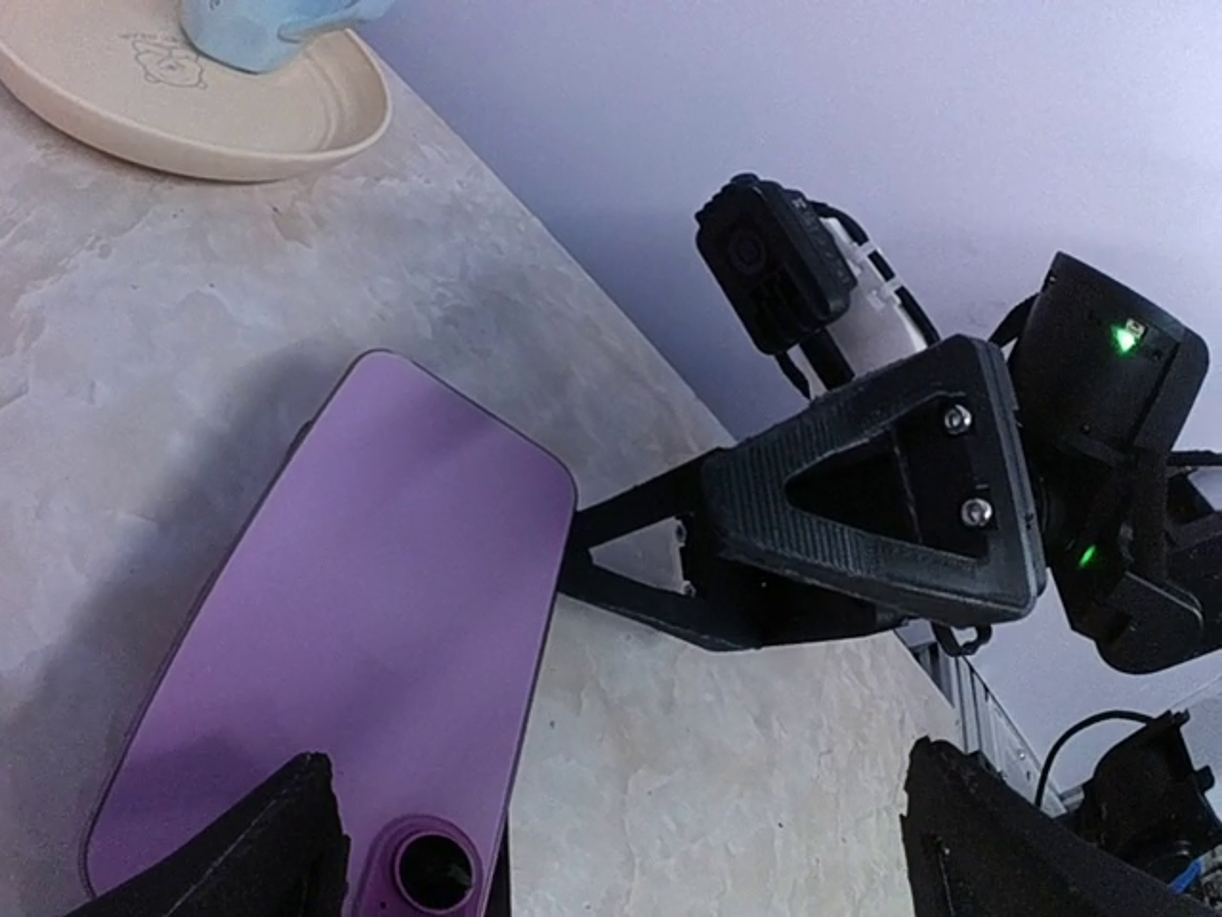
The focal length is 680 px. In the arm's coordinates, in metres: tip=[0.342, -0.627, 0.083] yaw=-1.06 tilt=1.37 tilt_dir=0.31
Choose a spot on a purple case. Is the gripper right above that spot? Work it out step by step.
Purple case: at (367, 631)
Spot straight below the gripper: (482, 837)
Error right in the picture: about -0.032 m
Error up in the picture: about 0.034 m
Picture right, in the arm's axes = (cos(yaw), sin(yaw)) = (cos(-1.06), sin(-1.06)) = (0.489, -0.872)
Picture up, in the arm's axes = (-sin(yaw), cos(yaw)) = (0.872, 0.489)
Move = error right * picture right + error up * picture up = -0.032 * (0.489, -0.872) + 0.034 * (0.872, 0.489) = (0.014, 0.045) m
Goal = tip + move = (0.342, -0.627) + (0.014, 0.045) = (0.356, -0.582) m
Length of the move = sqrt(0.014^2 + 0.045^2) = 0.047 m
Lined up (within 0.02 m)? 0.047 >= 0.02, so no
